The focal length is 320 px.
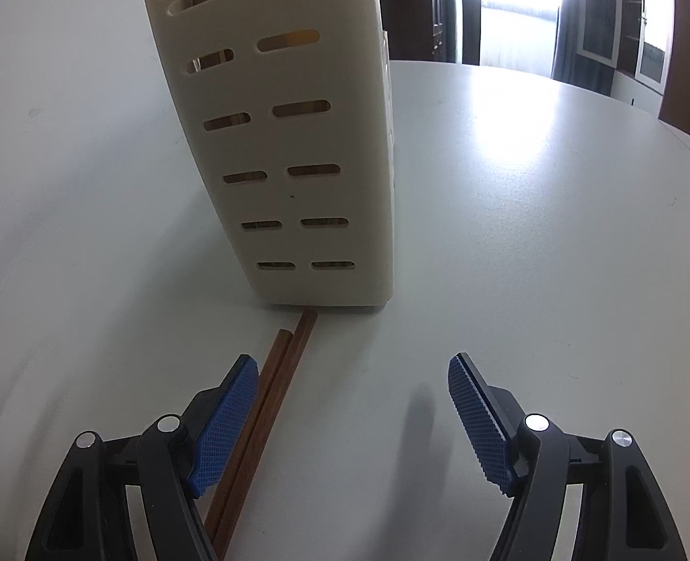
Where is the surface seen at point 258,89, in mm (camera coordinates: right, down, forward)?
(-26, -55, 78)

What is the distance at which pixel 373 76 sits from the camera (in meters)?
0.07

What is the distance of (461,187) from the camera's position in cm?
23.5

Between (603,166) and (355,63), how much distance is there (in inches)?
13.62

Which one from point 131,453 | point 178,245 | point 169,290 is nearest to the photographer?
point 131,453

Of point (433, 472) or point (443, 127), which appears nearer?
point (433, 472)

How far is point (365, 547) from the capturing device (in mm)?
91

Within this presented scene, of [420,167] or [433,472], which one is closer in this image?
[433,472]

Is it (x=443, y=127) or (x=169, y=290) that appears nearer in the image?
(x=169, y=290)

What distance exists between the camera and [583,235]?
186 millimetres

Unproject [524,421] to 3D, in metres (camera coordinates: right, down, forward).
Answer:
(0.047, 0.037, 0.069)

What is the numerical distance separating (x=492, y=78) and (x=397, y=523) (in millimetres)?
684

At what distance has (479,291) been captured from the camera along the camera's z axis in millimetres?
167

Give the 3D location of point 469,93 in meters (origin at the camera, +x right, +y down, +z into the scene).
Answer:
(0.193, -0.296, 0.411)

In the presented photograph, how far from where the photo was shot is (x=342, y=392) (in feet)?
0.46

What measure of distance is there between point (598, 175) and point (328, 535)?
37.2 centimetres

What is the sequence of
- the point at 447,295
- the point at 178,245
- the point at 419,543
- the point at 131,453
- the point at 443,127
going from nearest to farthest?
the point at 131,453 < the point at 419,543 < the point at 447,295 < the point at 178,245 < the point at 443,127

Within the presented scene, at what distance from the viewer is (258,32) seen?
6.4 cm

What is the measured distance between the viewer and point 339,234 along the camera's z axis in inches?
4.61

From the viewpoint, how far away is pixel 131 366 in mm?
158

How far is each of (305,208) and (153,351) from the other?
5.26 inches

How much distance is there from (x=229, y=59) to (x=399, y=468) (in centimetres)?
15.8

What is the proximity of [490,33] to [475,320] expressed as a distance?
3.18m
